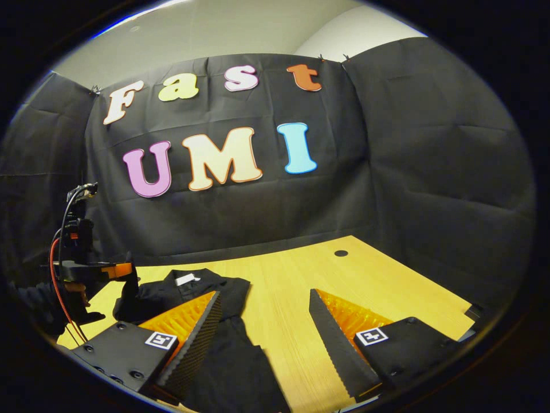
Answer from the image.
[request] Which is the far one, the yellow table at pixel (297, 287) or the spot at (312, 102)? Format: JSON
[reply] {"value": "spot at (312, 102)"}
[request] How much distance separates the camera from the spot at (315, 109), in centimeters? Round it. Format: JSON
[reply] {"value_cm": 90}
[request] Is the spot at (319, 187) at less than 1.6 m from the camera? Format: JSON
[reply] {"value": true}
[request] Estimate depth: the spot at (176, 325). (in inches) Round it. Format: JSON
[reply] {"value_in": 3}
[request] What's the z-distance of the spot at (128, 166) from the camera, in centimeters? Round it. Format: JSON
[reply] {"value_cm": 74}
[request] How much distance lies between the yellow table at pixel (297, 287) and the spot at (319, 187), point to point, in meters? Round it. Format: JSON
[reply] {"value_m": 0.63}
